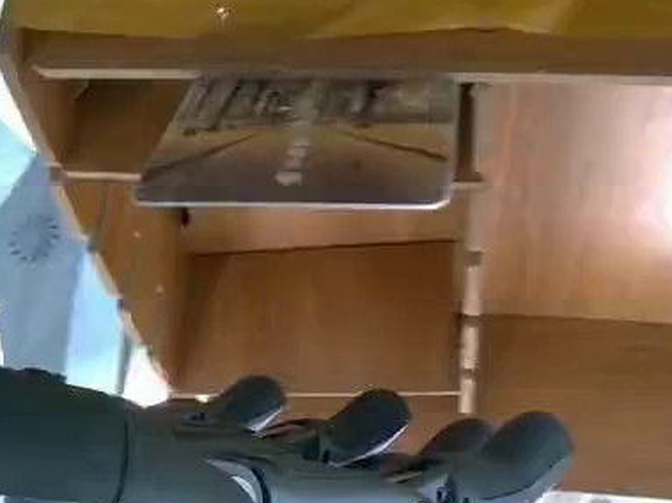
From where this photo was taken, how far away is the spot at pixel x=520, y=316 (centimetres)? 27.5 cm.
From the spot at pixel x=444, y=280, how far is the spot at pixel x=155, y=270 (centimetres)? Around 9.2 cm, point to point.
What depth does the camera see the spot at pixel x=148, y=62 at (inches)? Roughly 6.2 in from the viewpoint.
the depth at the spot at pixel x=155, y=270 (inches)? Depth: 9.6 in.
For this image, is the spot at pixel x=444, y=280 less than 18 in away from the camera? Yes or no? yes
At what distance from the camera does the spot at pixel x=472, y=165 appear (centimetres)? Its depth is about 16.6 cm.
